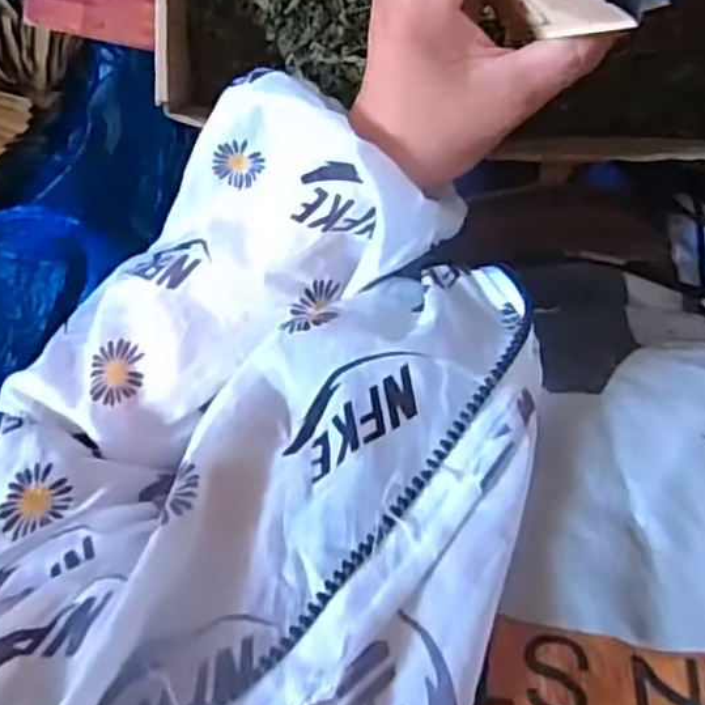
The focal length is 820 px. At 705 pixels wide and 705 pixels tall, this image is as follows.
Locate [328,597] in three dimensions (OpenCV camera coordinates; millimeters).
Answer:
(-6, 59, 228)

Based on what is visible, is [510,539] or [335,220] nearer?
[510,539]

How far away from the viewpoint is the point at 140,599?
22.9cm

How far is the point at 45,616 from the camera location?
24.5cm

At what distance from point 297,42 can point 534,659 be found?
0.277 m

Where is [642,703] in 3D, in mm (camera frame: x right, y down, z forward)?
(68, 79, 215)

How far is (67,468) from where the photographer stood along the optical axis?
1.071 ft

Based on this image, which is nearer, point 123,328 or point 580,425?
point 580,425

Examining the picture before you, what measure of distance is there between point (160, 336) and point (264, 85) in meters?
0.114

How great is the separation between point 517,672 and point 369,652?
0.117 ft

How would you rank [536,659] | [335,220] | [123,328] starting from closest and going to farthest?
[536,659], [335,220], [123,328]

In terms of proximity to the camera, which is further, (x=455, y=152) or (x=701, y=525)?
(x=455, y=152)

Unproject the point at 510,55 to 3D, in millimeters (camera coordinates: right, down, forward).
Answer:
(59, -111, 291)

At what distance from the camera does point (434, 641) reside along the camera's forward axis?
21.7cm

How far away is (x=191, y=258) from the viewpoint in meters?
0.344

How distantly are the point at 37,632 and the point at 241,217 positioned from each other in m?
0.171

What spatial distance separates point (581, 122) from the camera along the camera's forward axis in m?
0.415

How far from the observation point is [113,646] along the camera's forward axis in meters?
0.216

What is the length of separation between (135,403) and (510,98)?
0.647 ft

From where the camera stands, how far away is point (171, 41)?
14.09 inches

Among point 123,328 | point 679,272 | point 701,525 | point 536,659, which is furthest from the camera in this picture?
point 679,272

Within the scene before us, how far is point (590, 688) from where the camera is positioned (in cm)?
21.7

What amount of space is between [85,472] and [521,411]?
0.560ft
